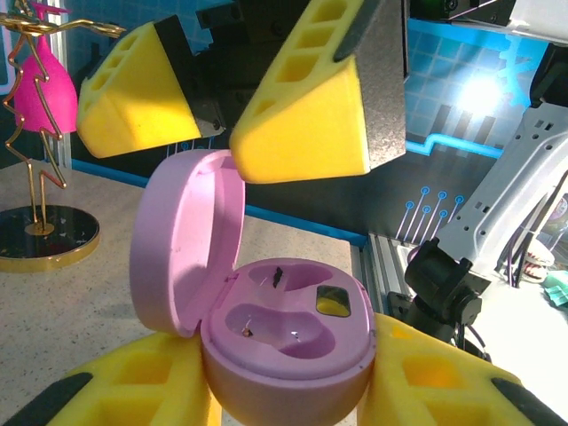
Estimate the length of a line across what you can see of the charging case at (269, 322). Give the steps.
Actual span ~ 6.4 cm
Endpoints: (143, 195), (353, 407)
Span in pixels = sqrt((353 - 143)**2 + (407 - 195)**2) = 298 px
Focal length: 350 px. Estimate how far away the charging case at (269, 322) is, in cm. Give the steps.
Distance = focal length * actual span / span in pixels = 350 * 6.4 / 298 = 7.5 cm
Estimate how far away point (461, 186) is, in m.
0.697
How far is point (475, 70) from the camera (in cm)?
61.5
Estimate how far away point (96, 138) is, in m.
0.142
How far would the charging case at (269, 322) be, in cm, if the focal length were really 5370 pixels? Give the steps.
Distance = focal length * actual span / span in pixels = 5370 * 6.4 / 298 = 115.3 cm
